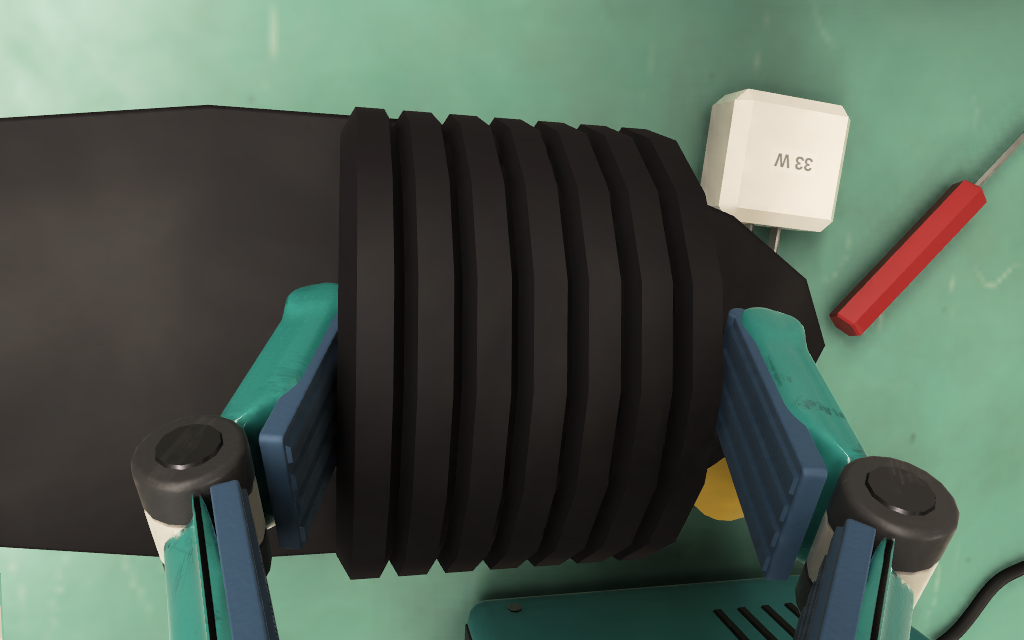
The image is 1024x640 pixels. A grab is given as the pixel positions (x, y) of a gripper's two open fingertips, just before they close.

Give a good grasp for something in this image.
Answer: [[876, 227], [918, 283]]

